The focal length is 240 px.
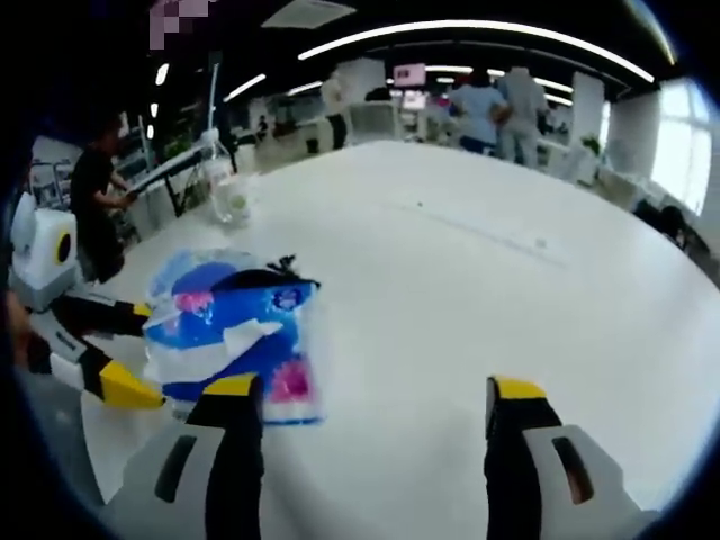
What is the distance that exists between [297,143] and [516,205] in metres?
4.941

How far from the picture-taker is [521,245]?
0.272 metres

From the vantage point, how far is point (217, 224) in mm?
380

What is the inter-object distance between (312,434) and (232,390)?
2.67 inches

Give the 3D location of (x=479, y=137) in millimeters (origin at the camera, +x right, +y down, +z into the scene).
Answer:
(1074, -1355, 1905)

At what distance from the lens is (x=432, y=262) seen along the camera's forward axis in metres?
0.253

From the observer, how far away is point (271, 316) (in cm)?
16.0

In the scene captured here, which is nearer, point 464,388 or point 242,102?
point 464,388

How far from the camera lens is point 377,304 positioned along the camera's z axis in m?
0.211

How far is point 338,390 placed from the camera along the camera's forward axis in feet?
0.490

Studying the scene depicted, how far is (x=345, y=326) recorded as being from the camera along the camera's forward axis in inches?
7.60

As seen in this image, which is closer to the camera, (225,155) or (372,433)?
(372,433)

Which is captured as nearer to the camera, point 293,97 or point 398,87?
point 398,87

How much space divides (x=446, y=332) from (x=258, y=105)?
557.7 cm

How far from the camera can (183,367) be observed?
11.0 centimetres

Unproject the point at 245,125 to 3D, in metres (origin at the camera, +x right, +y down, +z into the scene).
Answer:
(-2.640, -3.147, 3.792)

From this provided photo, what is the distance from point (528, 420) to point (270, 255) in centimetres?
29.6
